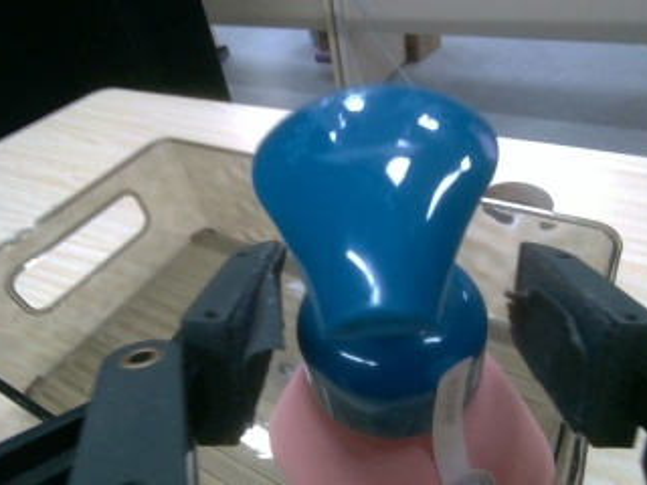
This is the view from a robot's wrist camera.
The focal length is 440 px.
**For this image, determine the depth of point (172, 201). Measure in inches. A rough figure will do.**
approximately 12 in

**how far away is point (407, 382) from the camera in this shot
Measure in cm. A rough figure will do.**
approximately 6 cm

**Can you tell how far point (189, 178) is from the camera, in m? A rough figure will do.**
approximately 0.30 m

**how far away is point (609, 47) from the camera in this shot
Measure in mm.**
approximately 1952 mm

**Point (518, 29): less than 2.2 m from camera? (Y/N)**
Y

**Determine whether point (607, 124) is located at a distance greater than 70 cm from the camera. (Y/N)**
Y

